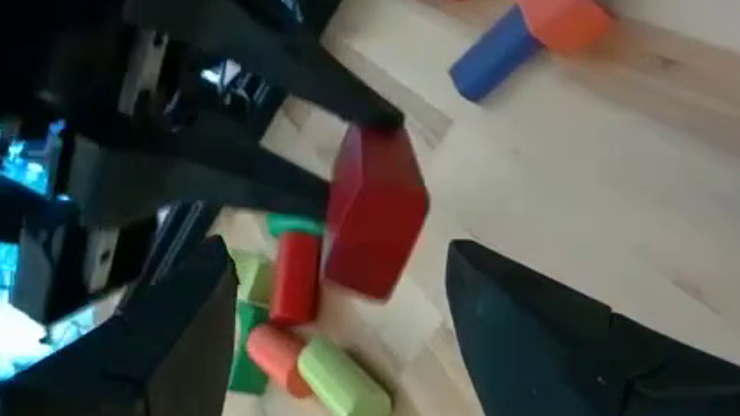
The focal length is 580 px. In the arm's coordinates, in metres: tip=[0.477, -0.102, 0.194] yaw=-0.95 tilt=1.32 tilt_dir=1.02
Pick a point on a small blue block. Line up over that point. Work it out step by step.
Small blue block: at (505, 46)
Spot straight below the gripper: (355, 276)
Error right in the image ≈ -0.014 m, ignoring height (the point only appears right of the landing spot because of the viewpoint)
Error up in the image ≈ 0.204 m
Image right, in the arm's axes = (cos(yaw), sin(yaw)) = (cos(-0.95), sin(-0.95)) = (0.582, -0.813)
Image up, in the arm's axes = (-sin(yaw), cos(yaw)) = (0.813, 0.582)
Move = error right * image right + error up * image up = -0.014 * (0.582, -0.813) + 0.204 * (0.813, 0.582) = (0.158, 0.130) m
Target = tip + move = (0.477, -0.102) + (0.158, 0.130) = (0.635, 0.028) m
Length of the move = sqrt(0.158^2 + 0.130^2) = 0.205 m
Lined up already (within 0.02 m)? 0.205 >= 0.02, so no
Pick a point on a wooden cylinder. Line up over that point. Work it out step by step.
Wooden cylinder: at (273, 344)
Spot straight below the gripper: (355, 276)
Error right in the image ≈ -0.236 m
Error up in the image ≈ 0.121 m, ignoring height (the point only appears below the landing spot because of the viewpoint)
Image right, in the arm's axes = (cos(yaw), sin(yaw)) = (cos(-0.95), sin(-0.95)) = (0.582, -0.813)
Image up, in the arm's axes = (-sin(yaw), cos(yaw)) = (0.813, 0.582)
Move = error right * image right + error up * image up = -0.236 * (0.582, -0.813) + 0.121 * (0.813, 0.582) = (-0.039, 0.262) m
Target = tip + move = (0.477, -0.102) + (-0.039, 0.262) = (0.438, 0.160) m
Length of the move = sqrt((-0.039)^2 + 0.262^2) = 0.265 m
Lined up already (within 0.02 m)? 0.265 >= 0.02, so no
